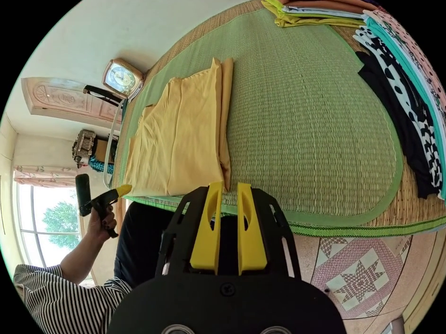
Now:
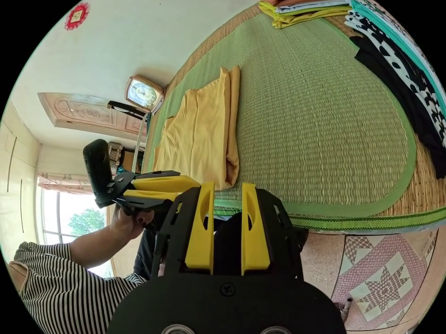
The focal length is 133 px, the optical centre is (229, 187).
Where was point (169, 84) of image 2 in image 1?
[150, 70]
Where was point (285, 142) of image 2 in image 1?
[280, 150]
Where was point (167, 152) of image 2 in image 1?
[144, 144]
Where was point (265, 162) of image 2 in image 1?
[258, 168]
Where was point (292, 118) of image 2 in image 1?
[289, 125]
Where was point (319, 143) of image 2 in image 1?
[314, 155]
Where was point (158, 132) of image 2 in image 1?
[135, 121]
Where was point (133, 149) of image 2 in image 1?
[106, 138]
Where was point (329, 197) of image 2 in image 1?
[321, 208]
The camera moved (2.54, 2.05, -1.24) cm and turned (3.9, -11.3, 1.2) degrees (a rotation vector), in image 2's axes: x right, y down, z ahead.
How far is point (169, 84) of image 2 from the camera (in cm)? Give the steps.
Match in image 1: (150, 70)
Lens distortion: too large to triangulate
Depth by eye ≈ 86.4 cm
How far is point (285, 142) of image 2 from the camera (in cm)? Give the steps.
Match in image 1: (280, 150)
Lens distortion: too large to triangulate
Depth by eye ≈ 17.7 cm
